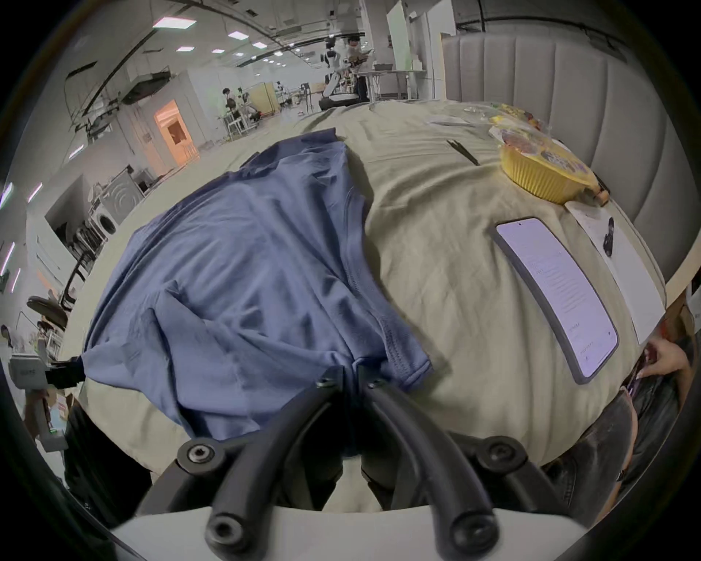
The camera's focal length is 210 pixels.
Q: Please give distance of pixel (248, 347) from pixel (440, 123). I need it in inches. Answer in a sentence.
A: Going straight from pixel (248, 347) to pixel (440, 123) covers 22.3 in.
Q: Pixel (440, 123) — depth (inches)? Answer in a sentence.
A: In camera coordinates, pixel (440, 123) has a depth of 14.8 in.
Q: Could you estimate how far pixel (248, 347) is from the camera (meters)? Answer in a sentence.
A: Seen from the camera, pixel (248, 347) lies at a depth of 0.133 m.
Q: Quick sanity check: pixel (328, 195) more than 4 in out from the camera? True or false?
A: True
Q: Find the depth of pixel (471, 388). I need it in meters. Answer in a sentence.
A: In this image, the depth of pixel (471, 388) is roughly 0.101 m.
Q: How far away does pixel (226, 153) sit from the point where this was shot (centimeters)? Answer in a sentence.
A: The estimated depth of pixel (226, 153) from the camera is 59.2 cm.
